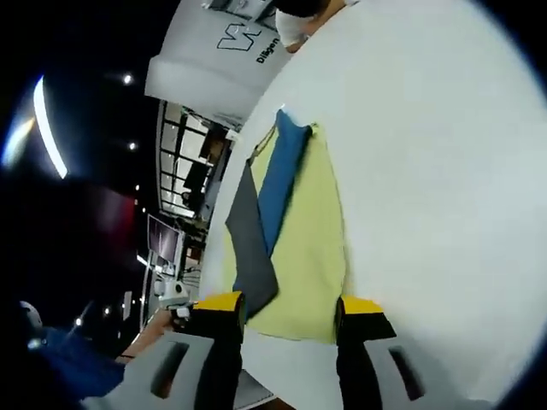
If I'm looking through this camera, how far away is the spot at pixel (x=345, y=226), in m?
0.157 m or so.
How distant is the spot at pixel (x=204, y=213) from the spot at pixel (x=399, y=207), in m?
Roughly 3.035 m.
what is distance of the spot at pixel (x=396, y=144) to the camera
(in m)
Roughly 0.128 m from the viewpoint.
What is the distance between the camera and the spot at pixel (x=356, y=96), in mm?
191 mm or so.
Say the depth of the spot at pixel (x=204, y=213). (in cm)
That's 281.4 cm.
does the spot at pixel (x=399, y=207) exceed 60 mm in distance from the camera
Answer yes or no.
yes
